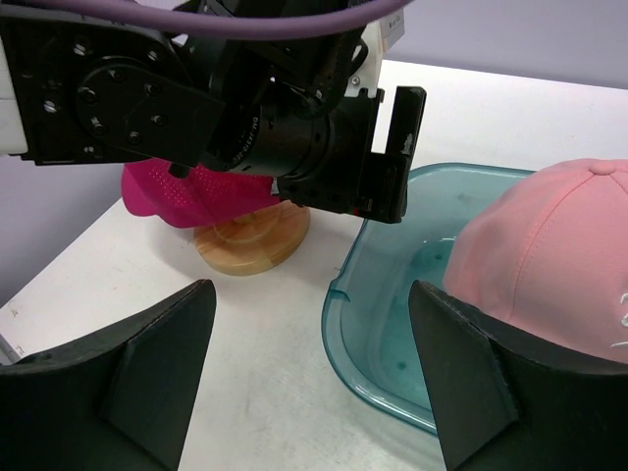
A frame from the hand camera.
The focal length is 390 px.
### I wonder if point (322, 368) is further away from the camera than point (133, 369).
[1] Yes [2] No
[1] Yes

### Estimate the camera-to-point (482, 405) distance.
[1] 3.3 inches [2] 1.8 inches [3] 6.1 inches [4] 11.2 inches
[1] 3.3 inches

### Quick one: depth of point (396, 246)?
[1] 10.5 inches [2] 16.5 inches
[2] 16.5 inches

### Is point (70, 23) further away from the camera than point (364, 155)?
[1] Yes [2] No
[2] No

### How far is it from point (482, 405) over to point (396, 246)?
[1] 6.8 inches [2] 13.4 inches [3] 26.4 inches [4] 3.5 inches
[2] 13.4 inches

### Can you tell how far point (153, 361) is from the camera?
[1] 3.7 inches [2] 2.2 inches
[1] 3.7 inches

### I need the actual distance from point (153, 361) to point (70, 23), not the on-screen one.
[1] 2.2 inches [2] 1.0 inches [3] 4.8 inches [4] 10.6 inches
[3] 4.8 inches

